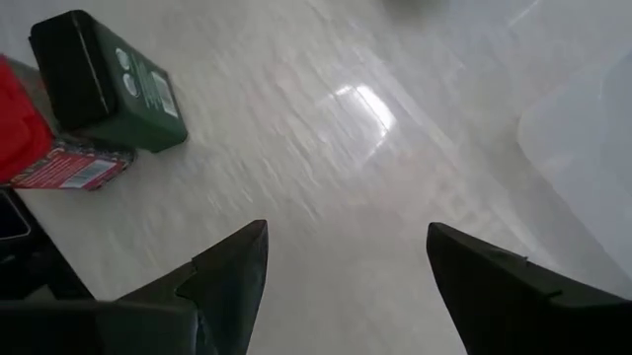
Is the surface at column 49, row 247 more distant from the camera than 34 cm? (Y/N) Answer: N.
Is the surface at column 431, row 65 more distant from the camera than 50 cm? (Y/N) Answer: N.
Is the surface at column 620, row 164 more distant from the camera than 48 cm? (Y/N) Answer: N.
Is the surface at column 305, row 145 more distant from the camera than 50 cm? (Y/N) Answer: N.
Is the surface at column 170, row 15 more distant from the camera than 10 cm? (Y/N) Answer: Y.
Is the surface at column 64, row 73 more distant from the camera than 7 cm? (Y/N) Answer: Y.
